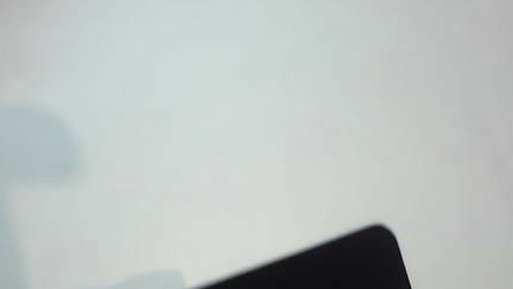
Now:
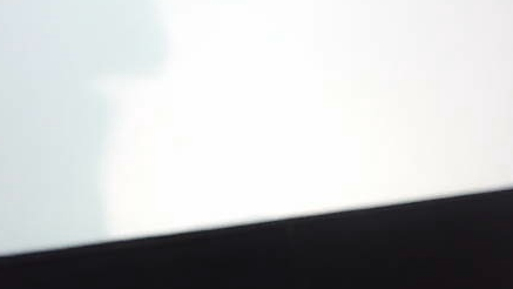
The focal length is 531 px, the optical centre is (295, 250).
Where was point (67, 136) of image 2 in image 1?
out of view
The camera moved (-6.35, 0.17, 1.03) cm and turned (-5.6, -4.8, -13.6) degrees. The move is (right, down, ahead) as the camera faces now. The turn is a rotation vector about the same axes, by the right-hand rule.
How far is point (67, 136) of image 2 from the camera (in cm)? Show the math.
Match in image 1: out of view, so can't triangulate
Estimated depth ≈ 14.0 cm
